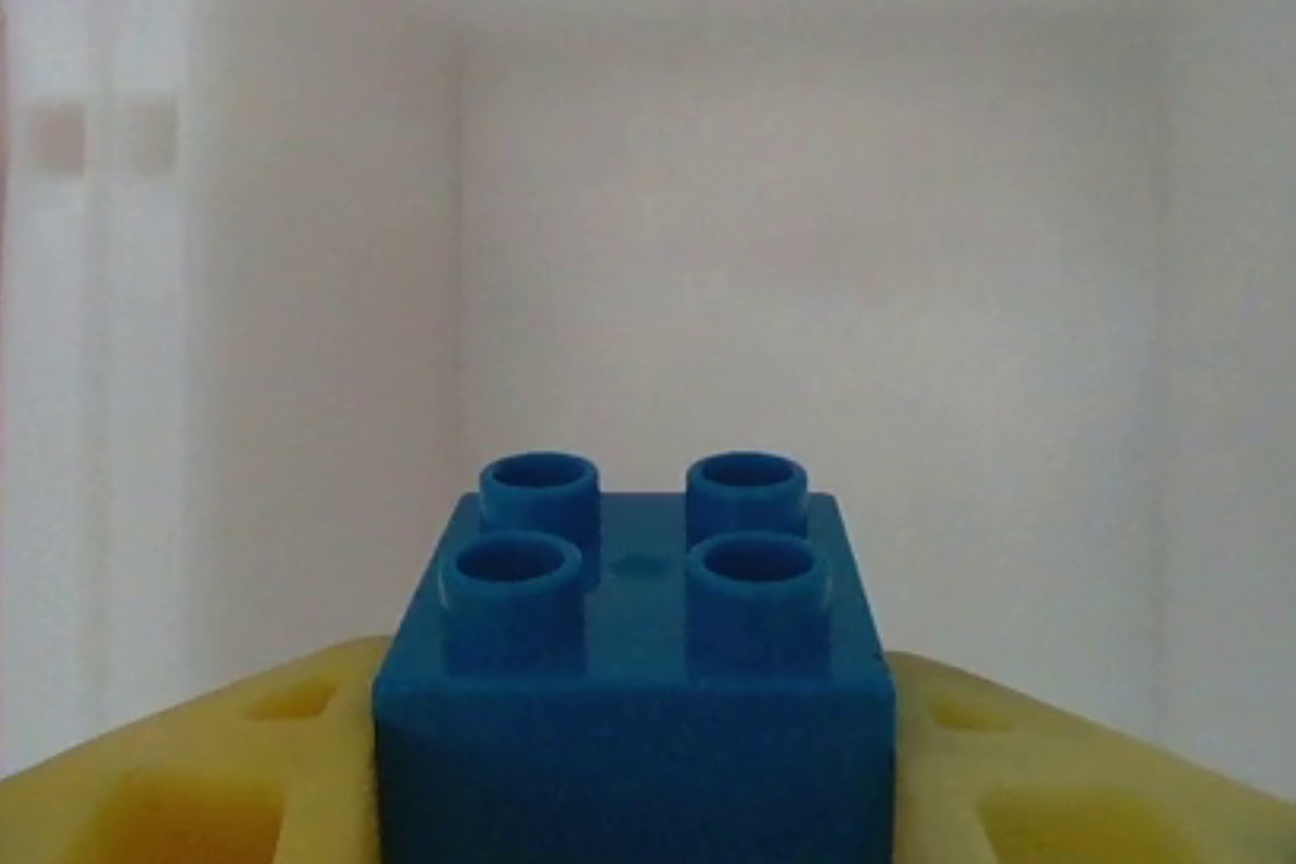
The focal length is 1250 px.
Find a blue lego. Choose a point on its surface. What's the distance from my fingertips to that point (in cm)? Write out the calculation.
Where the fingertips would meet: pixel (640, 713), depth ≈ 9.4 cm
Blue lego: pixel (636, 729), depth ≈ 7.1 cm
Ahead = object depth − fingertip depth = 7.1 − 9.4 = -2.3 cm
Right of the fingertips ≈ -0.1 cm
Down from the fingertips ≈ -0.7 cm
Total distance = √(ahead² + right² + down²) = √((-2.3)² + (-0.1)² + (-0.7)²) = 2.4 cm
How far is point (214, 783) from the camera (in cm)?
7.2
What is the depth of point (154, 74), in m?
0.112
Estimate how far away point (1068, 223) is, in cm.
17.0
